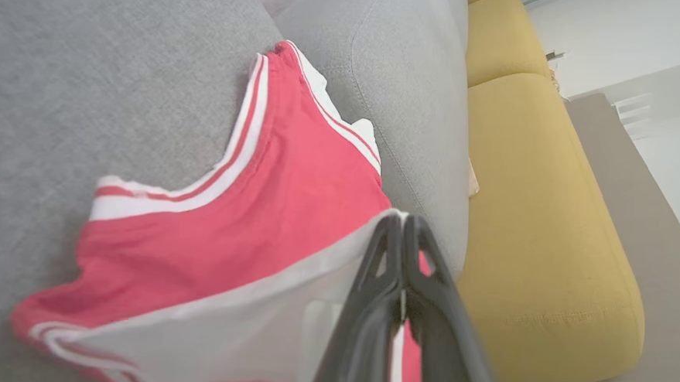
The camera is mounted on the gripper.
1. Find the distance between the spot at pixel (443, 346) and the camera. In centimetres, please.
6.6
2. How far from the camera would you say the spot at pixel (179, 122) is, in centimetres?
19.9
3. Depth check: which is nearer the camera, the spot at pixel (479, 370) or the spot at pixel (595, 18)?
spot at pixel (479, 370)
